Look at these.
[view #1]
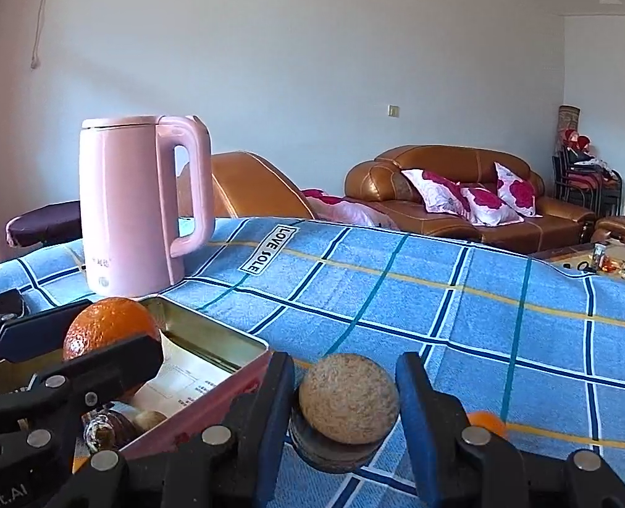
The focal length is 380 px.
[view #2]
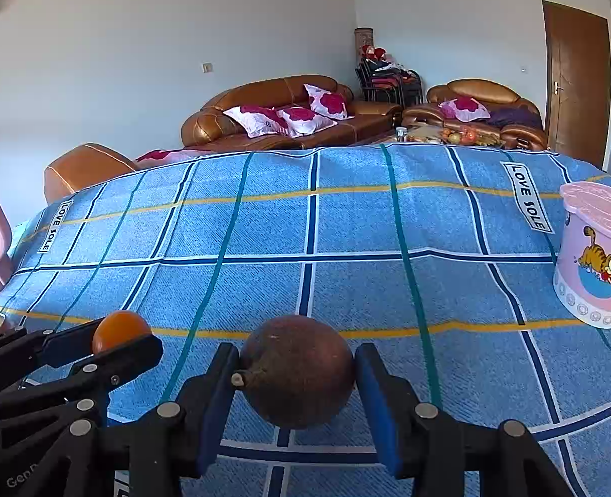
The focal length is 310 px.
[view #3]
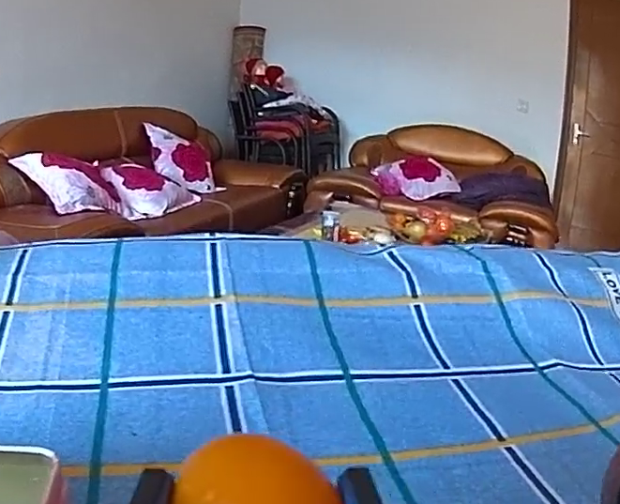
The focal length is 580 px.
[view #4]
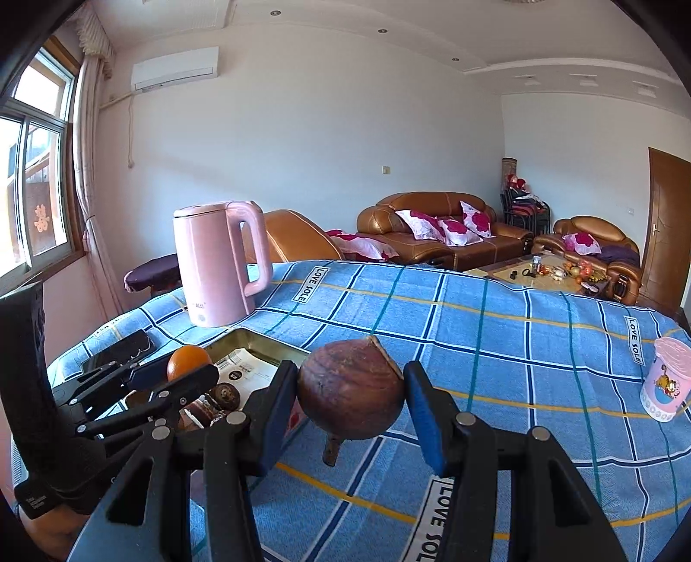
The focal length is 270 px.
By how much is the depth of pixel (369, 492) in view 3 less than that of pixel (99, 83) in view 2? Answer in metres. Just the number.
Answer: 1.55
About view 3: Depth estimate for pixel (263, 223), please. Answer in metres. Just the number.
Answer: 3.15
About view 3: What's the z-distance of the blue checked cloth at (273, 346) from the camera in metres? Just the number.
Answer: 0.38
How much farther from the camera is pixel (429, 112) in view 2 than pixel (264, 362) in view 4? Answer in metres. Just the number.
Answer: 2.43
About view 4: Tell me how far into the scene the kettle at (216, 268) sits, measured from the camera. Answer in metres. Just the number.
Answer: 0.41
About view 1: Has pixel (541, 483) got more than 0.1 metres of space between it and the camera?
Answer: no
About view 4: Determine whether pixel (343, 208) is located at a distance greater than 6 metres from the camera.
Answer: no
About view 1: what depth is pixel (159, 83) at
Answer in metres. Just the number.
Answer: 1.99
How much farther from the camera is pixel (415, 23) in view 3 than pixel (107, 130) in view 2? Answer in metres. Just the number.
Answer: 2.24
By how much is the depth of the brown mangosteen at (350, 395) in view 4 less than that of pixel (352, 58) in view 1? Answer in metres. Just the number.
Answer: 2.34
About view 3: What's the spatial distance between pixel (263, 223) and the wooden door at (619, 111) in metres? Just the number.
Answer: 2.79
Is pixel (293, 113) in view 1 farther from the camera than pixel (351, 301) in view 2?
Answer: yes
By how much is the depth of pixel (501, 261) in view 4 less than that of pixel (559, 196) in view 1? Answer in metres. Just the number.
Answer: 0.81
